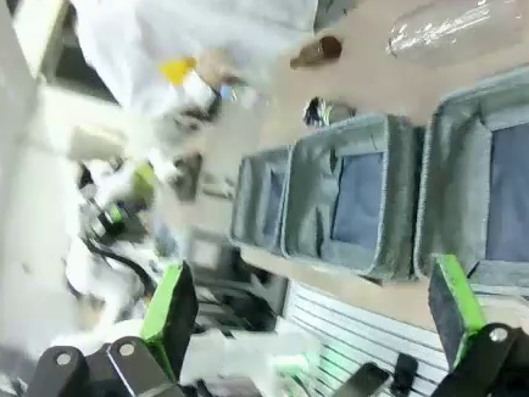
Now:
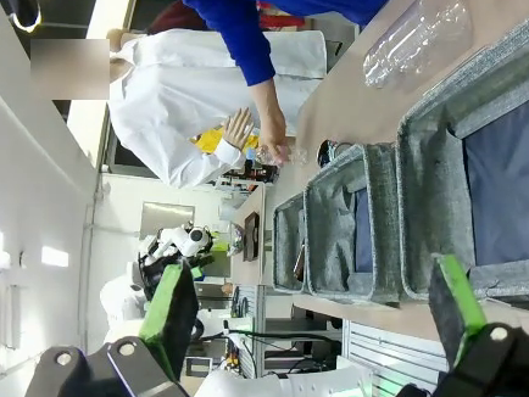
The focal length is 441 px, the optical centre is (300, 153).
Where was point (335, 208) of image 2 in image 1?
[319, 170]
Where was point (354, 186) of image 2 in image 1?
[345, 151]
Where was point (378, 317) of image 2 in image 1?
[352, 290]
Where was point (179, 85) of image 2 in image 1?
[160, 7]
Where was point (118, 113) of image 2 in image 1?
[89, 25]
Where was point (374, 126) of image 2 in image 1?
[381, 93]
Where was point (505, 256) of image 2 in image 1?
[521, 255]
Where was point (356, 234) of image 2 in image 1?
[338, 201]
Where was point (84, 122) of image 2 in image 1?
[32, 31]
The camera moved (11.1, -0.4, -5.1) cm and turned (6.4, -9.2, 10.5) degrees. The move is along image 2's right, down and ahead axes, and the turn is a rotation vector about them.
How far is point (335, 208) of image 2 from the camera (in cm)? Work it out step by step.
Match in image 1: (319, 170)
Lens distortion: small
With the camera's turn undone = (319, 170) rotated by (-6.4, 9.2, -10.5) degrees = (399, 210)
Shift in x = 399 - 335 = 64 px
Pixels from centre = 399 - 300 = 99 px
Depth = (focal length × move right - pixels from centre × move ahead) / shift = (441 × 11.1 - 99 × (-5.1)) / 64 = (4895.1 - (-504.9)) / 64 = 5400 / 64 = 84.4 cm
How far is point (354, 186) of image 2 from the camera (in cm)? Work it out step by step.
Match in image 1: (345, 151)
Lens distortion: small
With the camera's turn undone = (345, 151) rotated by (-6.4, 9.2, -10.5) degrees = (422, 186)
Shift in x = 422 - 354 = 68 px
Pixels from centre = 422 - 300 = 122 px
Depth = (focal length × move right - pixels from centre × move ahead) / shift = (441 × 11.1 - 122 × (-5.1)) / 68 = (4895.1 - (-622.2)) / 68 = 5517.3 / 68 = 81.1 cm
